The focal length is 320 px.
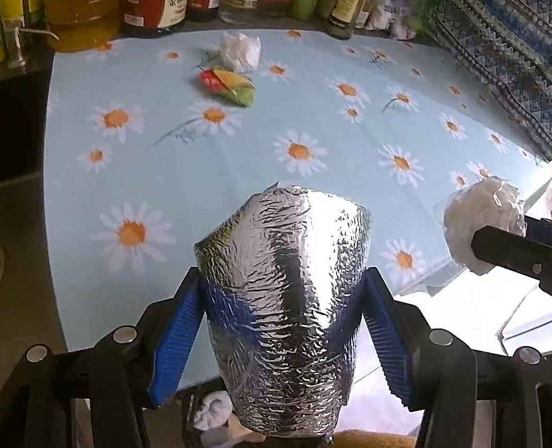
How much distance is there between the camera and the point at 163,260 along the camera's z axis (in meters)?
0.235

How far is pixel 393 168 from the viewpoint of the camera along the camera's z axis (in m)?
0.355

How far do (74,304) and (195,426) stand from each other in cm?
41.2

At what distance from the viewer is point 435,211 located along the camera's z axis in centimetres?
33.9

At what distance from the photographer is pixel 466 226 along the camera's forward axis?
0.493ft

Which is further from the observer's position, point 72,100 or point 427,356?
point 72,100

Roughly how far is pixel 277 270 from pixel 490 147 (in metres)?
0.555

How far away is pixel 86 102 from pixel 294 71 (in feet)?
0.901

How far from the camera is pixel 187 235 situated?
0.251 m

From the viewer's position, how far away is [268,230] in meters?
0.093

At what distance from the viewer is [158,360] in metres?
0.072

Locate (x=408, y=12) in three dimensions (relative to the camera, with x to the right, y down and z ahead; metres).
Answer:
(0.294, -0.463, 0.548)

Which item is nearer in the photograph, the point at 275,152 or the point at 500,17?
the point at 275,152

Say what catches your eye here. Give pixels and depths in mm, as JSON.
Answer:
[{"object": "daisy tablecloth", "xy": [336, 139], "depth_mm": 354}, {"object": "colourful wrapper", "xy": [228, 86], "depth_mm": 323}, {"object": "black-lined trash bin", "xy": [212, 444], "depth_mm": 464}, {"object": "silver foil bag", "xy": [285, 315], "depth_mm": 90}, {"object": "crumpled white tissue", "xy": [241, 51], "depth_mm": 339}]

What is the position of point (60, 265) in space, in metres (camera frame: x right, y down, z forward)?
(-0.167, 0.036, 0.206)

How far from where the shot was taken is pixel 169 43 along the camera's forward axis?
1.225 feet

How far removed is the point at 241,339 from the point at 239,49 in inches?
13.64

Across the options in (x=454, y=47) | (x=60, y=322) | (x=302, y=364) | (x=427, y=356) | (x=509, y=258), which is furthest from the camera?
(x=454, y=47)
